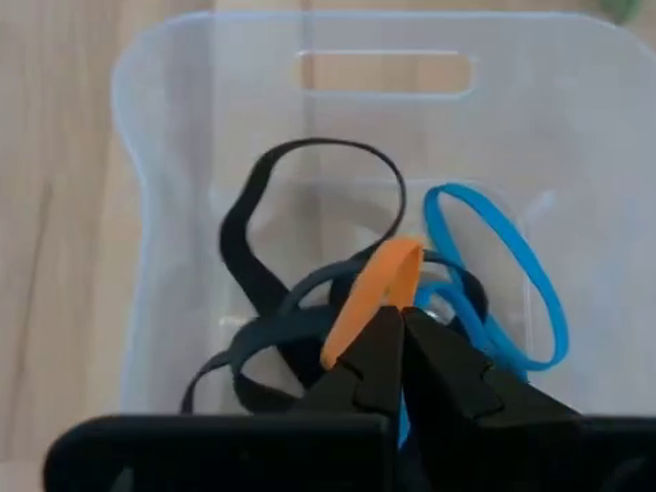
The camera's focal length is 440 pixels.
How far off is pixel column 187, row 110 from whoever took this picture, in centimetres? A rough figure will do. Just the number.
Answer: 20
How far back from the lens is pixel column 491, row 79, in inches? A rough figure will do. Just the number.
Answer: 8
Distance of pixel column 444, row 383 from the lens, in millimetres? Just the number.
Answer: 68
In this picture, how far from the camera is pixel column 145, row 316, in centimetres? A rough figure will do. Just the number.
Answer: 18
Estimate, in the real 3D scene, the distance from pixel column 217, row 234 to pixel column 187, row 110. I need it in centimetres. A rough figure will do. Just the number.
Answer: 6
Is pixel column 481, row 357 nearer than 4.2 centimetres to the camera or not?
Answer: No
